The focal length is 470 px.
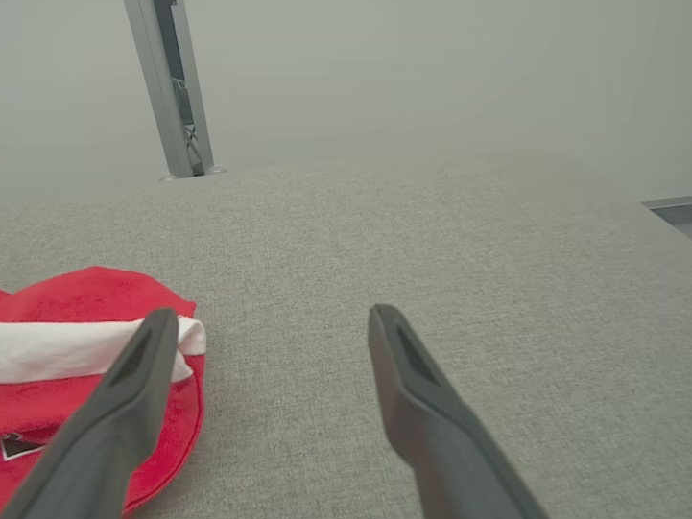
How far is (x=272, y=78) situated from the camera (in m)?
0.669

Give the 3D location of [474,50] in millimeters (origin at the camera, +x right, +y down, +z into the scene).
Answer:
(177, -294, 712)

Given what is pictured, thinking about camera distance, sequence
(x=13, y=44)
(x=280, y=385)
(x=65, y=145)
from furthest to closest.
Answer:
(x=65, y=145) → (x=13, y=44) → (x=280, y=385)

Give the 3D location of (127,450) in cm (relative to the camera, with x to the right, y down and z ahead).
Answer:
(-3.5, 3.1, 7.1)

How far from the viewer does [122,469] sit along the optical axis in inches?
2.67

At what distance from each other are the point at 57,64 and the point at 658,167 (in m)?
0.977

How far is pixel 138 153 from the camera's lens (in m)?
0.678

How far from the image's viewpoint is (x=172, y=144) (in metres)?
0.690

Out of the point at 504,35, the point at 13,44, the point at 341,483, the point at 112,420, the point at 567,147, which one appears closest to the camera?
the point at 112,420

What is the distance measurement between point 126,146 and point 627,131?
797 mm

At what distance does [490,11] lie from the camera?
0.683 metres

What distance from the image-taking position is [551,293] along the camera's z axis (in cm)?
28.6

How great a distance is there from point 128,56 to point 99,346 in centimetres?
56.6

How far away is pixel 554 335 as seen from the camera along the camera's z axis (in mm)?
258

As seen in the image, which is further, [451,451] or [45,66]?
[45,66]

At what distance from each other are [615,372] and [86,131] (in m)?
0.680

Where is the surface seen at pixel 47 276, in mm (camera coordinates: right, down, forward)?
(-197, 11, 286)

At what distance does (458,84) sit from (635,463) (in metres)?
0.632

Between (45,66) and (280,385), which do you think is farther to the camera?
(45,66)

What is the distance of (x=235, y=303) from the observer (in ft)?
0.871

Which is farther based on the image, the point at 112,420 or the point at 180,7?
the point at 180,7

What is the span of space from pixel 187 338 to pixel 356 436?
8.7cm

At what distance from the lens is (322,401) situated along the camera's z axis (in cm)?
21.6
